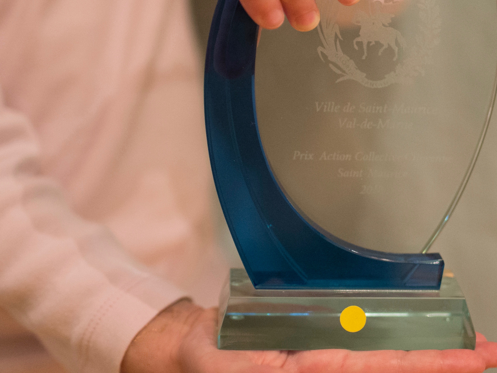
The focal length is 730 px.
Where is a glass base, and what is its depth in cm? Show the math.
Pixel: (329, 320)
Endpoints: (222, 316), (471, 320)
Span in the image = sqrt((471 - 222)^2 + (320 - 316)^2) = 249 px
True span: about 8.9 cm
Distance = focal length * true span / span in the image = 730 * 8.9 / 249 = 26.1 cm
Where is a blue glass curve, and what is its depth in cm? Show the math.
Pixel: (262, 195)
Endpoints: (213, 13), (342, 288)
Span in the image = sqrt((342 - 213)^2 + (288 - 13)^2) = 304 px
True span: about 11.4 cm
Distance = focal length * true span / span in the image = 730 * 11.4 / 304 = 27.4 cm
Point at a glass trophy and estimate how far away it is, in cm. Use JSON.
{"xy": [353, 142], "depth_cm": 27.5}
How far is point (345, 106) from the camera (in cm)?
27.0
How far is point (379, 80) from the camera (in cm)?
27.1
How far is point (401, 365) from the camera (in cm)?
23.7
